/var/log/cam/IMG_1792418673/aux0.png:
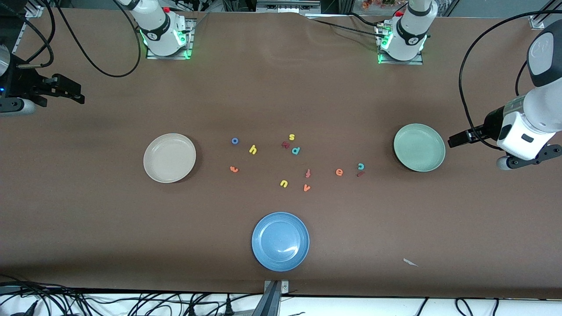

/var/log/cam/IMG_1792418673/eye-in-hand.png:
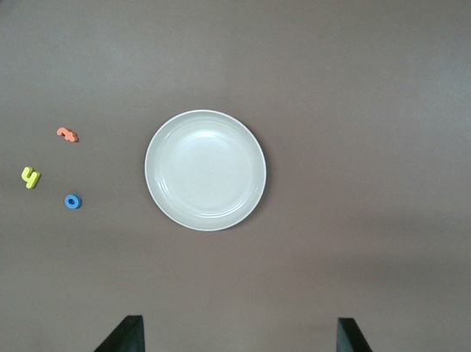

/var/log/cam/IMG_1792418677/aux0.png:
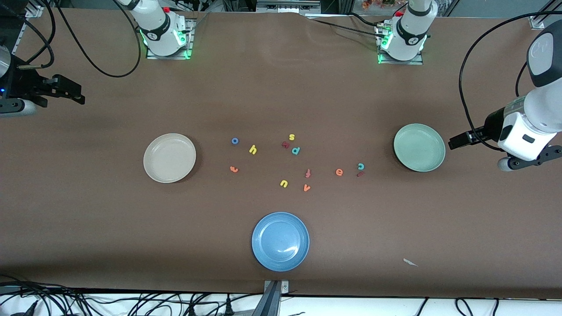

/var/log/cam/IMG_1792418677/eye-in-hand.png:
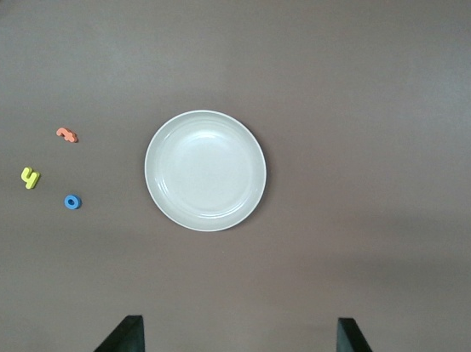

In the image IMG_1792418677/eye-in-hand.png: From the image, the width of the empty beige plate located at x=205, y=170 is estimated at 20.2cm.
